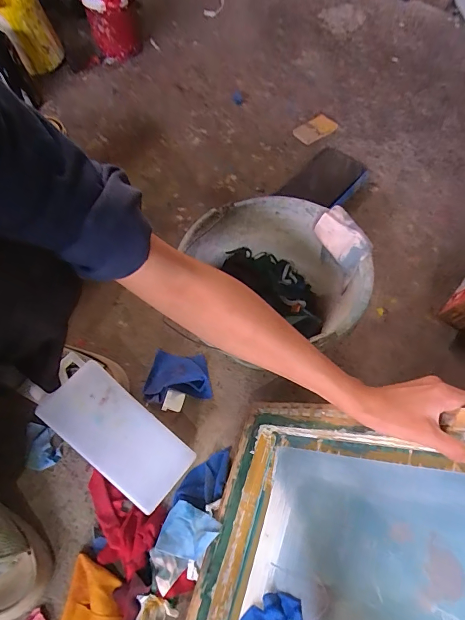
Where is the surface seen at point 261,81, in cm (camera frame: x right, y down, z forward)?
(6.7, -53.3, 95.4)

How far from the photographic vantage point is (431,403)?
33.2cm

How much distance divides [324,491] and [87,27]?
120.7 centimetres

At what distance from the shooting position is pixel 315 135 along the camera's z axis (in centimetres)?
83.5

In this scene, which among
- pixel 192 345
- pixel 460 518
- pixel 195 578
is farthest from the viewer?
pixel 192 345

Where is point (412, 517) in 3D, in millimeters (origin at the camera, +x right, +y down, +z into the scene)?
(171, 197, 340)

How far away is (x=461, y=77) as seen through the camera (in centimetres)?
92.6

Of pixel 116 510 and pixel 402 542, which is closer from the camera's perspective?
pixel 402 542

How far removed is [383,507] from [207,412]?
0.903 feet

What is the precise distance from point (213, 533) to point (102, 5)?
1.09 metres

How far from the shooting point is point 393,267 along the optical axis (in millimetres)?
685

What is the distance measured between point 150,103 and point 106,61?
183 millimetres

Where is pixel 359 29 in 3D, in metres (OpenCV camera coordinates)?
(0.312, -0.683, 1.010)

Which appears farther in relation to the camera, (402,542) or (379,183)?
(379,183)

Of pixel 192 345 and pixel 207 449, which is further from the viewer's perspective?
pixel 192 345

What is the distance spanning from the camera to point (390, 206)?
74.6 cm

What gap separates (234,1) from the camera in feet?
3.67

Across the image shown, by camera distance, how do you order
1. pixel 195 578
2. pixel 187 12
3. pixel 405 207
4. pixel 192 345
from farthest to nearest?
pixel 187 12
pixel 405 207
pixel 192 345
pixel 195 578

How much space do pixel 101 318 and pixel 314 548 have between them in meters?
0.47

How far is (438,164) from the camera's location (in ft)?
2.64

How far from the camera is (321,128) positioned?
2.761 feet

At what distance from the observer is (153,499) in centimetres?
44.9

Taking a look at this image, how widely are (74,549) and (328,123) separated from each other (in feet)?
2.97
